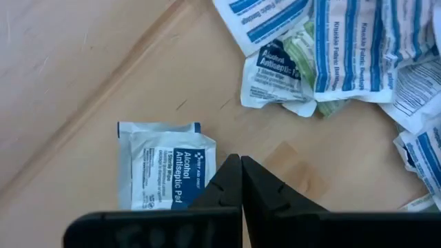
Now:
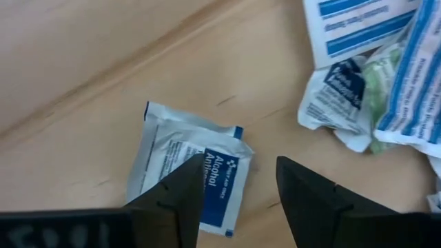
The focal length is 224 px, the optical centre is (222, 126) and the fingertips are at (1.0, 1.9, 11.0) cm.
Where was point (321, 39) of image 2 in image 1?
[241, 32]
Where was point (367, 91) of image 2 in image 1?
[296, 62]
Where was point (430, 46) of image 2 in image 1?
[338, 10]
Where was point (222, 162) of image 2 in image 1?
[190, 156]
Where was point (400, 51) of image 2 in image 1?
[312, 21]
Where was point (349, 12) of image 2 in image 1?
[261, 3]
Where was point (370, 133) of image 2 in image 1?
[313, 97]
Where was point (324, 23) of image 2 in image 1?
[240, 18]
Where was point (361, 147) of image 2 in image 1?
[310, 112]
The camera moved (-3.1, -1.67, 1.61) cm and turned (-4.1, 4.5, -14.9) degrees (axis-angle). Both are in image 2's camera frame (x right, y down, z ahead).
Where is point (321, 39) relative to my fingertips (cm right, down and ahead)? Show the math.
In image 1: (241, 32)
Lens distortion: small
Corrected for the turn = (241, 32) rotated by (4.1, -4.5, 14.9) degrees = (250, 20)
Parallax in x = 250 - 321 = -71 px
Pixels from centre = 250 - 222 = 28 px
Depth = (focal length * move right - pixels from centre * move ahead) / parallax = (224 * (-3.1) - 28 * 1.61) / (-71) = (-694.4 - 45.08) / (-71) = -739.48 / (-71) = 10.4 cm
Right of the camera = (x - centre x) * depth / focal length = (321 - 222) * 10.4 / 224 = 4.6 cm
Down from the camera = (y - centre y) * depth / focal length = (39 - 126) * 10.4 / 224 = -4.0 cm
From the fingertips = (right, down, depth) - fingertips = (4.6, -4.0, 10.4) - (1.0, 1.9, 11.0) = (3.6, -5.9, -0.6) cm
Between the fingers? no
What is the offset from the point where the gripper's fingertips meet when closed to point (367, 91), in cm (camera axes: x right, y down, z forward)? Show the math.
In image 1: (296, 62)
Lens distortion: small
Corrected for the turn = (296, 62) rotated by (4.1, -4.5, 14.9) degrees = (294, 65)
Parallax in x = 294 - 367 = -73 px
Pixels from centre = 294 - 222 = 72 px
Depth = (focal length * move right - pixels from centre * move ahead) / parallax = (224 * (-3.1) - 72 * 1.61) / (-73) = (-694.4 - 115.92) / (-73) = -810.32 / (-73) = 11.1 cm
Right of the camera = (x - centre x) * depth / focal length = (367 - 222) * 11.1 / 224 = 7.2 cm
Down from the camera = (y - centre y) * depth / focal length = (91 - 126) * 11.1 / 224 = -1.7 cm
From the fingertips = (right, down, depth) - fingertips = (7.2, -1.7, 11.1) - (1.0, 1.9, 11.0) = (6.2, -3.6, 0.1) cm
Between the fingers? no
